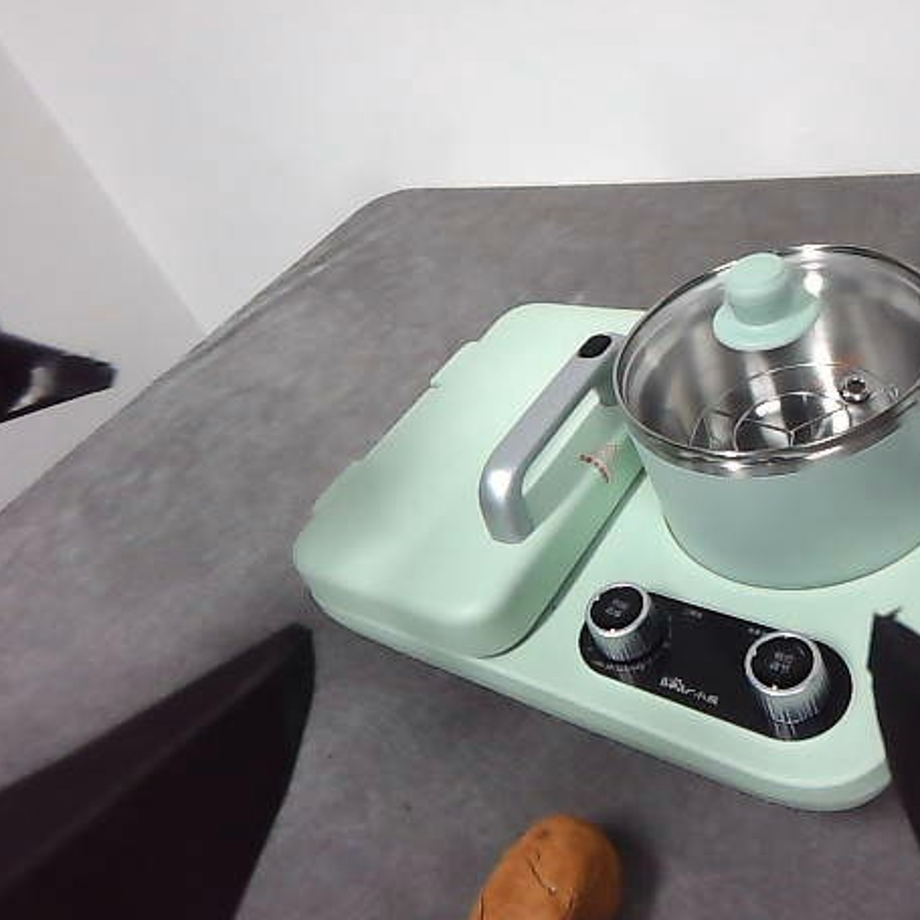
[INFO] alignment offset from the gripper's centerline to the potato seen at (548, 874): left: 1.8 centimetres and down: 23.9 centimetres
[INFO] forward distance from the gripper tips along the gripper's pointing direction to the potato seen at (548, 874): 18.6 centimetres
